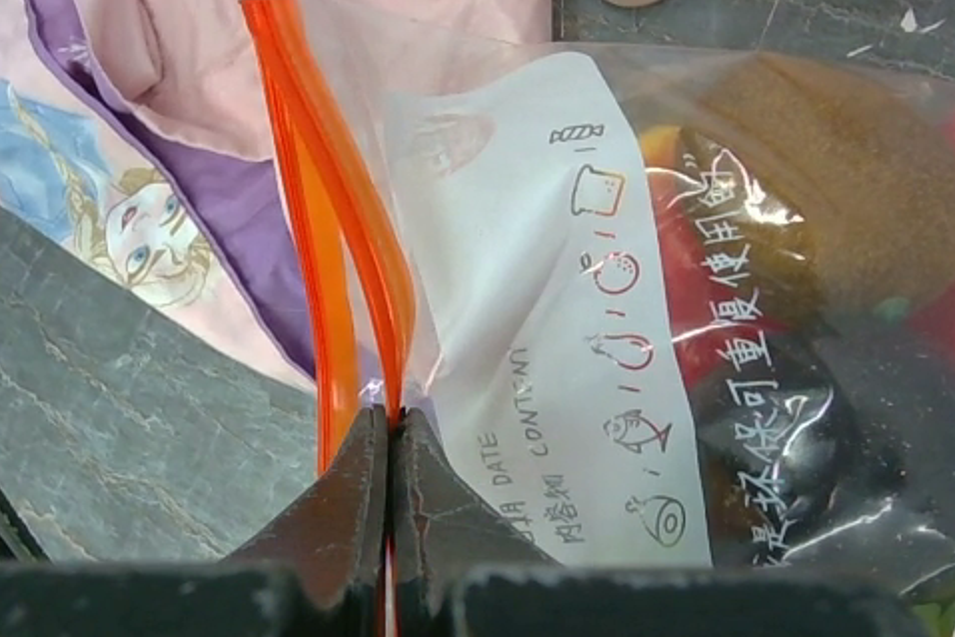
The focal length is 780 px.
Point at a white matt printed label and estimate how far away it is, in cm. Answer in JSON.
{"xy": [524, 216], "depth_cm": 15.4}
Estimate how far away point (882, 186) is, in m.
0.152
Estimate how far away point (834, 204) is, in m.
0.149
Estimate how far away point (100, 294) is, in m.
0.356
